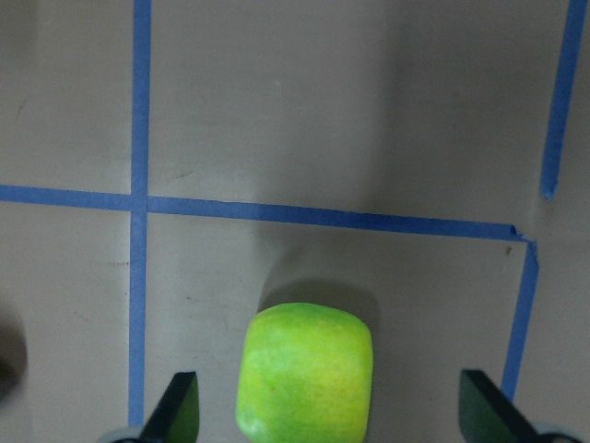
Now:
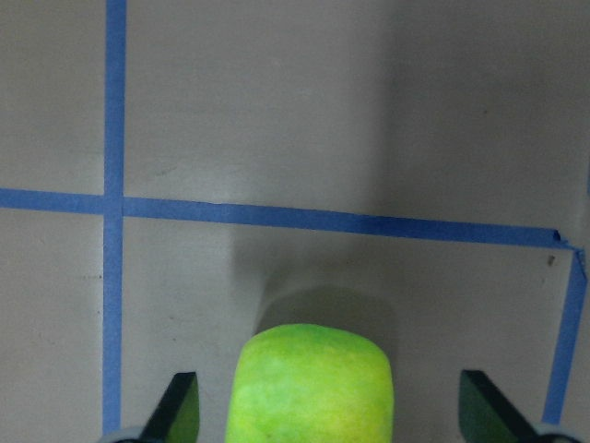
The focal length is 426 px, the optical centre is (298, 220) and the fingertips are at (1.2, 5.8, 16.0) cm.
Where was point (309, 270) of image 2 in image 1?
[305, 260]
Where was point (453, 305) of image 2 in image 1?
[425, 289]
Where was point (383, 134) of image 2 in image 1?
[370, 144]
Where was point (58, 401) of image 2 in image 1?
[90, 368]
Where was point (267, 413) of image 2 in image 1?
[272, 371]
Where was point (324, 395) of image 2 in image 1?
[317, 356]
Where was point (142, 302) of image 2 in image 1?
[163, 285]
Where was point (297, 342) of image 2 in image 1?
[295, 317]
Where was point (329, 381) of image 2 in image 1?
[320, 346]
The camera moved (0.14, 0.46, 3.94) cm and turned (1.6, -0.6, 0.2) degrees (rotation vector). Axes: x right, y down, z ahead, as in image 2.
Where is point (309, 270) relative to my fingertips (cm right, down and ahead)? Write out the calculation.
Same point in image 1: (305, 260)
Lens distortion: small
Without the rotation = (305, 260) rotated by (-1.6, 0.6, -0.2) degrees = (310, 272)
Shift in y = 272 - 270 = 2 px, too small to triangulate
Depth by eye: about 21.9 cm
Right of the camera = (x - centre x) * depth / focal length = (309 - 298) * 21.9 / 426 = 0.6 cm
Down from the camera = (y - centre y) * depth / focal length = (270 - 220) * 21.9 / 426 = 2.6 cm
From the fingertips = (right, down, depth) - fingertips = (0.6, 2.6, 21.9) - (1.2, 5.8, 16.0) = (-0.6, -3.2, 5.9) cm
Would closing now pinch that exact spot? no
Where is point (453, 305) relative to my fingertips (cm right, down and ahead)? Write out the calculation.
Same point in image 1: (425, 289)
Lens distortion: small
Without the rotation = (425, 289) rotated by (-1.6, 0.6, -0.2) degrees = (431, 301)
Shift in x = 431 - 453 = -22 px
Pixels from centre = 431 - 298 = 133 px
Depth = (focal length * move right - pixels from centre * move ahead) / shift = (426 * 0.14 - 133 * 3.94) / (-22) = (59.64 - 524.02) / (-22) = -464.38 / (-22) = 21.1 cm
Right of the camera = (x - centre x) * depth / focal length = (453 - 298) * 21.1 / 426 = 7.7 cm
Down from the camera = (y - centre y) * depth / focal length = (305 - 220) * 21.1 / 426 = 4.2 cm
From the fingertips = (right, down, depth) - fingertips = (7.7, 4.2, 21.1) - (1.2, 5.8, 16.0) = (6.5, -1.6, 5.1) cm
Would closing now pinch that exact spot? no
